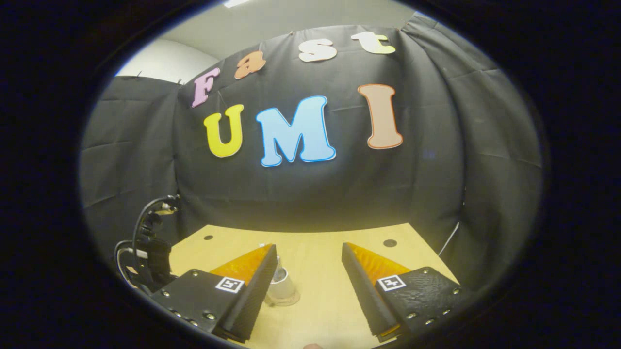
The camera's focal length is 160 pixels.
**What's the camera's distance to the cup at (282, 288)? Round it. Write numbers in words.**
twenty-six centimetres

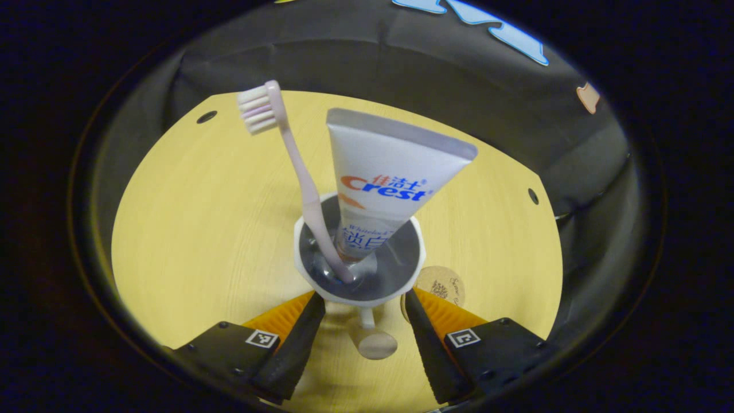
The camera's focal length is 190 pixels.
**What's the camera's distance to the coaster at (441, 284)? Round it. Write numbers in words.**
twenty-one centimetres

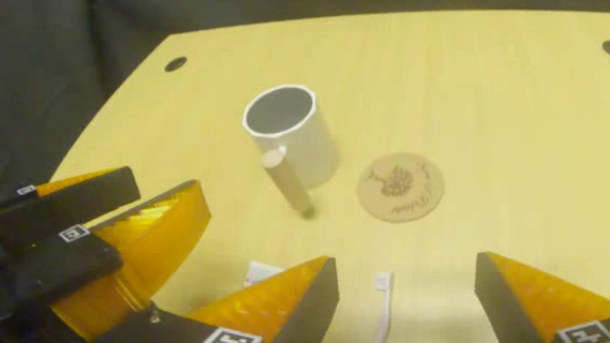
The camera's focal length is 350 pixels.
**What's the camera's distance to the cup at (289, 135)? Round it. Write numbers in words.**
twenty-nine centimetres

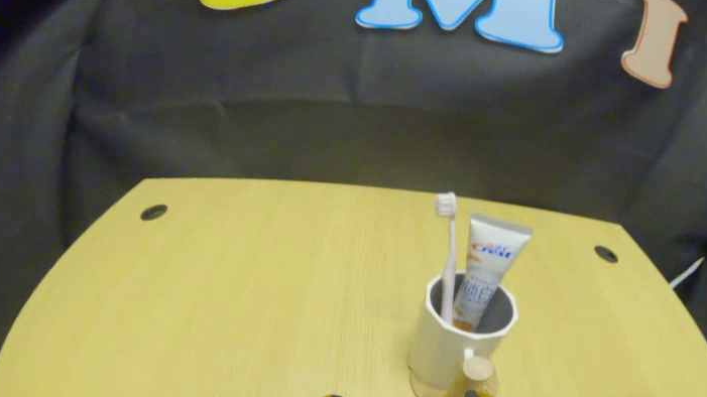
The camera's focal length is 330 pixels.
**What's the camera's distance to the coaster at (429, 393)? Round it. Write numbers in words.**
twenty-five centimetres

